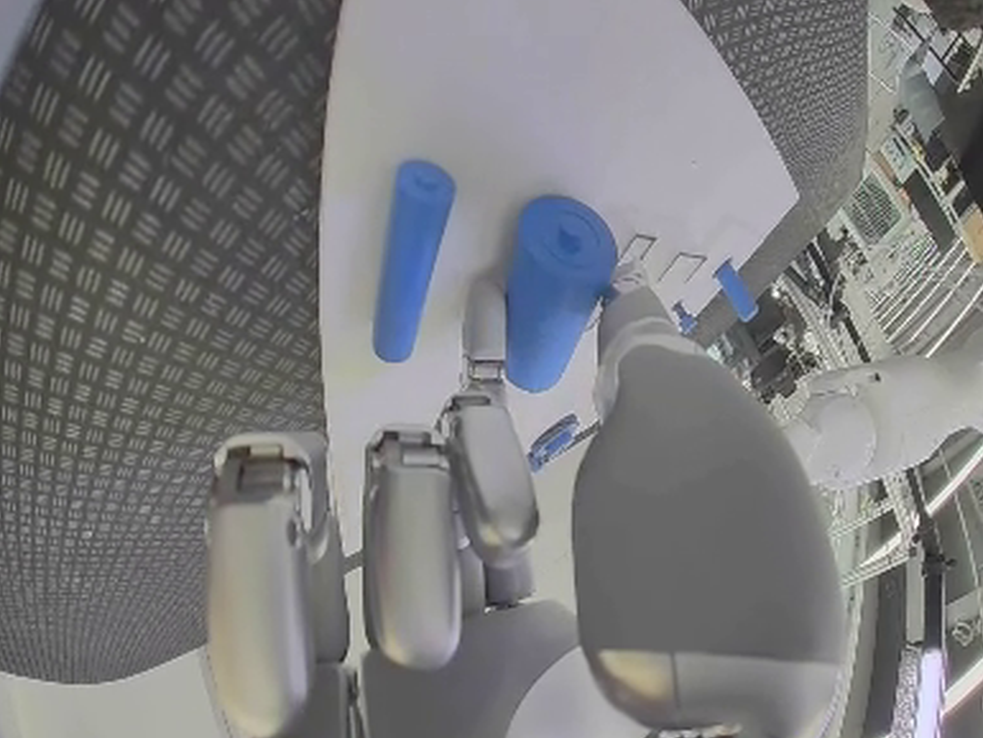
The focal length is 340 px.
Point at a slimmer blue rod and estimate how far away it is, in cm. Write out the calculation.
Location: (412, 256)
Edge pixels: (397, 360), (428, 161)
Size in pixels = sqrt((428 - 397)**2 + (360 - 161)**2) = 201 px
Physical size ~ 4.8 cm
Depth = focal length * physical size / size in pixels = 340 * 4.8 / 201 = 8.1 cm
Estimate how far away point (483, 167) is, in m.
0.09
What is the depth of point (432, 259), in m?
0.08
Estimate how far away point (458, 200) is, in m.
0.09
